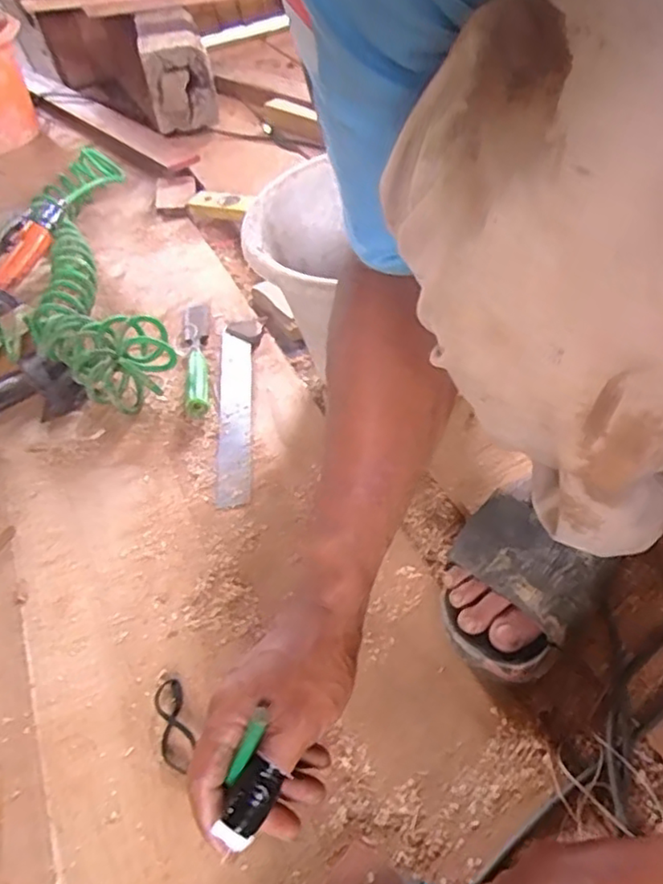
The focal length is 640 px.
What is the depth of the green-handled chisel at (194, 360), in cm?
78.4
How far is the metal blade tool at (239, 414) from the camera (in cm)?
74.4
